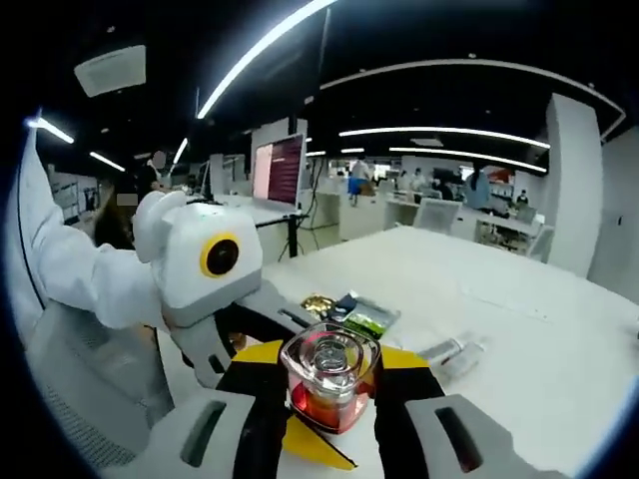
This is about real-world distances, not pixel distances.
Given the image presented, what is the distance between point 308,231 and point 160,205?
374.2cm

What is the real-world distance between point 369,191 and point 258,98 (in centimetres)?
260.3

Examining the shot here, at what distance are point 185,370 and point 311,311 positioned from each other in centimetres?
24.7

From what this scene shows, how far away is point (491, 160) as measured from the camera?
12.605 ft

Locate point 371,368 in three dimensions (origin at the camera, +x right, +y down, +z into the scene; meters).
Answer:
(0.018, 0.053, 0.082)

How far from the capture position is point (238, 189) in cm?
388.2

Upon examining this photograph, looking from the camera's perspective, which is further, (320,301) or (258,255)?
(320,301)

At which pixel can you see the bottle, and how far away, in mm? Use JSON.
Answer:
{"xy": [329, 374], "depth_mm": 78}

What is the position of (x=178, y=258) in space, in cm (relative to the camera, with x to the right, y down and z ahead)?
(-7.9, 0.5, 8.8)

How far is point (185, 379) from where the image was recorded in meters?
0.194

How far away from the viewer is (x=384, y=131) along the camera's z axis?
449.0cm

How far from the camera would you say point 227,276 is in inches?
4.58

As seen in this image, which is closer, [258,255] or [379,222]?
[258,255]

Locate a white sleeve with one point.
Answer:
(71, 279)

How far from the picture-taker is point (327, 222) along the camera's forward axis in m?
4.050

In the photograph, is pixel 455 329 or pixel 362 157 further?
pixel 362 157

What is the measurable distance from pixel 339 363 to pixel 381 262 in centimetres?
55.5

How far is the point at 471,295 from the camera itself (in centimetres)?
42.6

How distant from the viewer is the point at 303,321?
5.67 inches
